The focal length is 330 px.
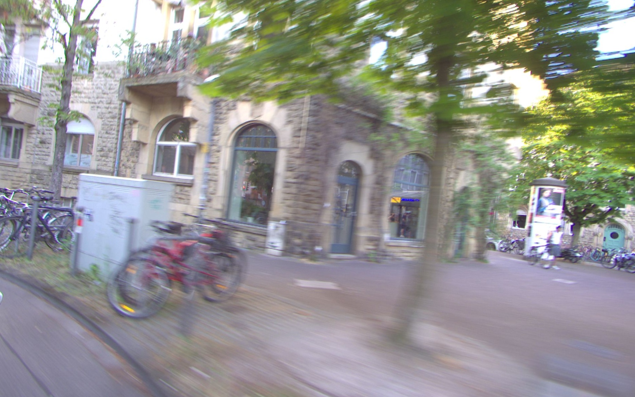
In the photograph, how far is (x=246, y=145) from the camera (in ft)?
35.0

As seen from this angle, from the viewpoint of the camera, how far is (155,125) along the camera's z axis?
11.4m

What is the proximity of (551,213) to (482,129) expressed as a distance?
16431 mm

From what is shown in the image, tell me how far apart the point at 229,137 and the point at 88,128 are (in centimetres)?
685

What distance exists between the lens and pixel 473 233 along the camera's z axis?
35.9ft

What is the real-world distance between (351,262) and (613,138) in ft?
21.2

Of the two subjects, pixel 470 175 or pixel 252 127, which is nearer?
pixel 252 127

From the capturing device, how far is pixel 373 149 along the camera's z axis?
9892 millimetres

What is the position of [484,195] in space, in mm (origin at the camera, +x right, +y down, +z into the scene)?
(6416, -106, 12924)

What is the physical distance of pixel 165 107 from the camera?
36.7 feet

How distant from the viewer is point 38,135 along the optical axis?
1327 centimetres

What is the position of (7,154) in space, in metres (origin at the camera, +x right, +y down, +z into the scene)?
(-13.31, -1.83, 14.40)

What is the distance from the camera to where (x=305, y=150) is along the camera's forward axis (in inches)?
337

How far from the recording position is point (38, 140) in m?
13.3

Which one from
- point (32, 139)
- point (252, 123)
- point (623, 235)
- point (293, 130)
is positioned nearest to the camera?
point (293, 130)

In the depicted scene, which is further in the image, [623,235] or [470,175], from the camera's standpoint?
[623,235]

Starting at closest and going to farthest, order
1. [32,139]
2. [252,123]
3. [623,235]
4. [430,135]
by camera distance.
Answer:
1. [430,135]
2. [252,123]
3. [32,139]
4. [623,235]

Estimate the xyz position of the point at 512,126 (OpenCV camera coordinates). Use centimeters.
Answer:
(178, -63, 308)

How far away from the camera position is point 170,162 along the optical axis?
45.9 feet

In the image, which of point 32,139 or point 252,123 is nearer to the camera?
point 252,123

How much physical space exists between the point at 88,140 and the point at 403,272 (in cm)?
1464

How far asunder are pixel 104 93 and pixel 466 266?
14168 mm

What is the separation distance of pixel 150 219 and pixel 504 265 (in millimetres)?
12477
